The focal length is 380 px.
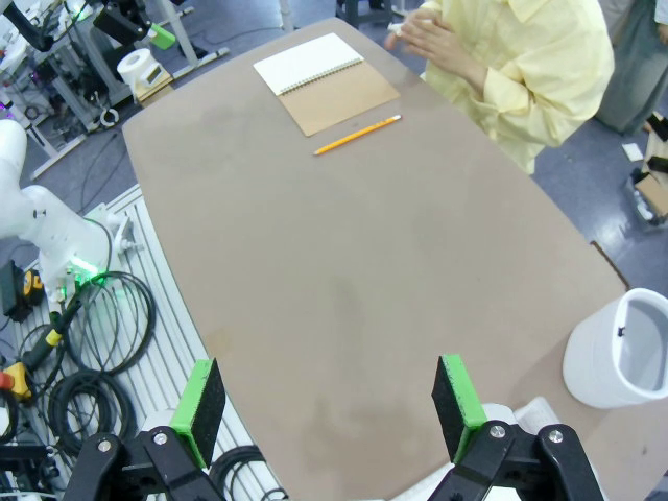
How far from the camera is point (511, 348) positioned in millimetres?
483

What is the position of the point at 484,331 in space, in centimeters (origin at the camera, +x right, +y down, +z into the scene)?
(21.2, 10.1, 49.8)

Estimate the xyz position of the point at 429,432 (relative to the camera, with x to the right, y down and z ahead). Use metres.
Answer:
(0.125, 0.227, 0.451)

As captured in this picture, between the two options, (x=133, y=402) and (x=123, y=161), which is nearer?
(x=133, y=402)

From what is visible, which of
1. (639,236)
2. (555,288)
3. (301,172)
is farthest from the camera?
(639,236)

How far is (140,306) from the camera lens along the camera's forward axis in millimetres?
718

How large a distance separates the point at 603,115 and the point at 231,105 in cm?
214.1

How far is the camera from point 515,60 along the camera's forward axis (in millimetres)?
603

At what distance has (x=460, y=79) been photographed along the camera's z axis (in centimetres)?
75.2

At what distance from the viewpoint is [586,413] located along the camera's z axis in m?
0.43

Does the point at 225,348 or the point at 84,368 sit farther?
the point at 84,368

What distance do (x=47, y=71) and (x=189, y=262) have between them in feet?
6.55

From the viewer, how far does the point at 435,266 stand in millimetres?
545

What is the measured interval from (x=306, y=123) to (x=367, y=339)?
415 mm

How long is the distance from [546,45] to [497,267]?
0.43 m

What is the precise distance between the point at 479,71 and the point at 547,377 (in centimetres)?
56.5

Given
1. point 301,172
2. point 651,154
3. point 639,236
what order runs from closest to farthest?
point 301,172 → point 639,236 → point 651,154

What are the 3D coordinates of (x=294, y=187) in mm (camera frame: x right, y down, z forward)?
(-65, -120, 626)

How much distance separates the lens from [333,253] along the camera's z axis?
0.57 metres

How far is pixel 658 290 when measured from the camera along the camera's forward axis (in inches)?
52.86

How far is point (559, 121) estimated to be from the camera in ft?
2.04

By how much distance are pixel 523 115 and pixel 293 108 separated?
0.46 meters

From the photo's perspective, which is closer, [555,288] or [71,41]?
[555,288]
